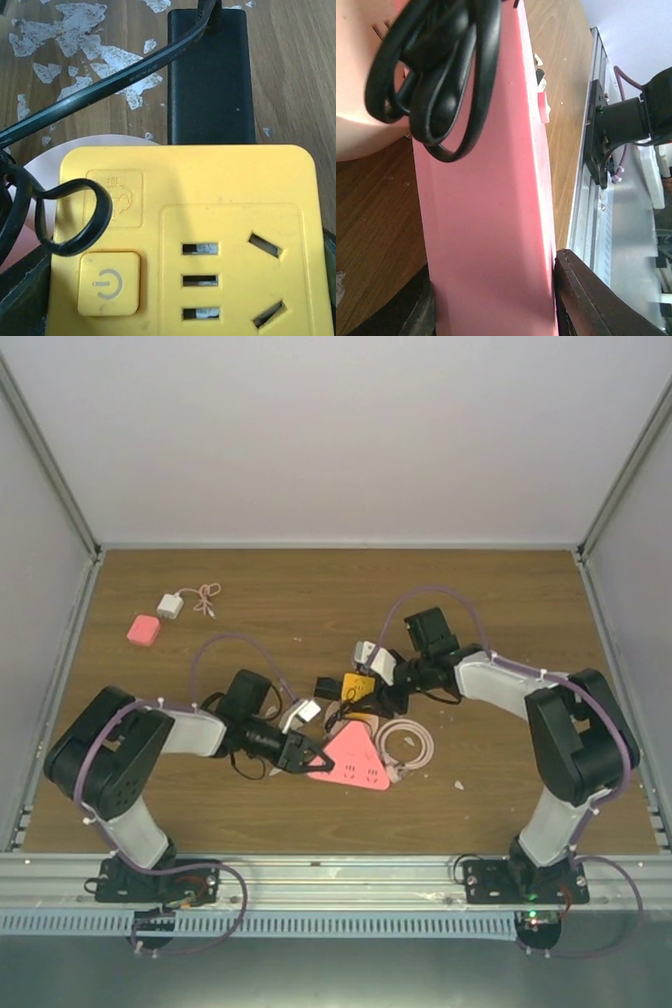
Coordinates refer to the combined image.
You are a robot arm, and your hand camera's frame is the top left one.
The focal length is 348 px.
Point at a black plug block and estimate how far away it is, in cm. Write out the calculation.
Location: (208, 81)
Edge pixels: (168, 69), (249, 69)
Apparent span = 249 − 168 = 81 px
Physical span ≈ 2.4 cm
Depth = focal length × physical span / apparent span = 348 × 2.4 / 81 = 10.3 cm
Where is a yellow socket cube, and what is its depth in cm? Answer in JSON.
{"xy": [195, 245], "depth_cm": 7.5}
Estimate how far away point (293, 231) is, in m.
0.07
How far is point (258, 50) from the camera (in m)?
0.20
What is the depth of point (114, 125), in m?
0.19
